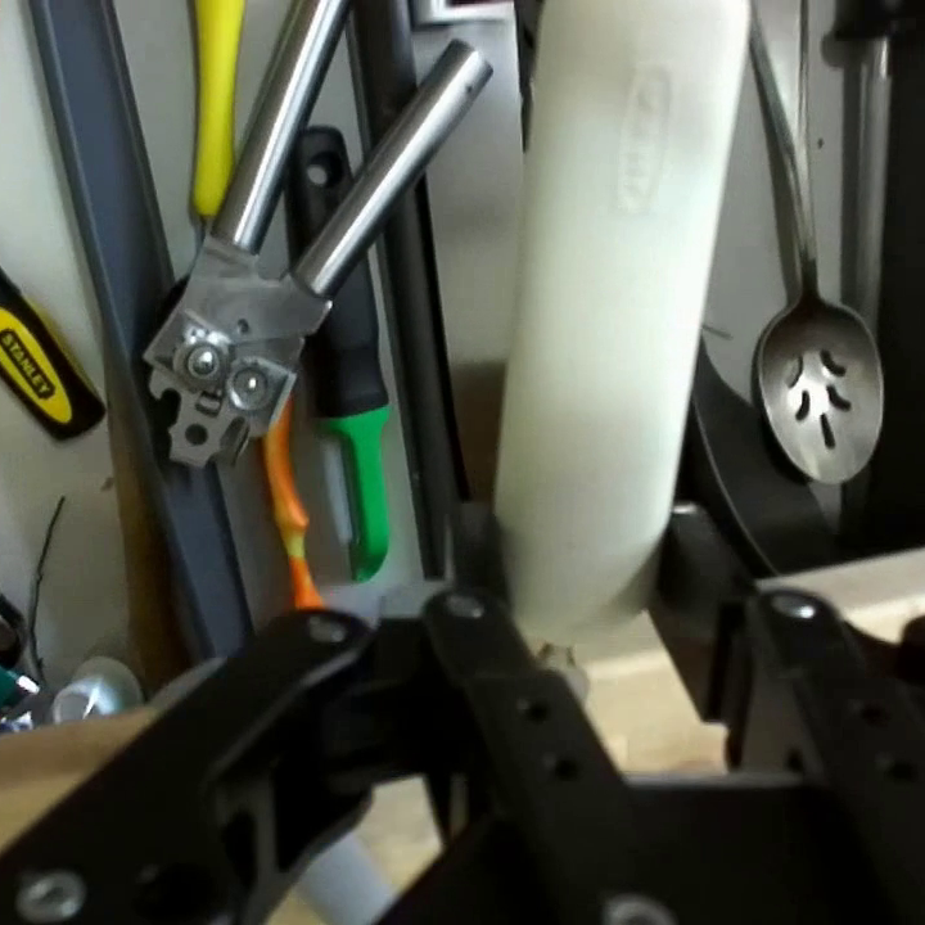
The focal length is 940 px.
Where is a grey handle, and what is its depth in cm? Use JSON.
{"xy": [451, 88], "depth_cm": 32.8}
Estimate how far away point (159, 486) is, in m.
0.362
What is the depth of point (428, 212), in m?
0.361
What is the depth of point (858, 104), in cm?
39.9
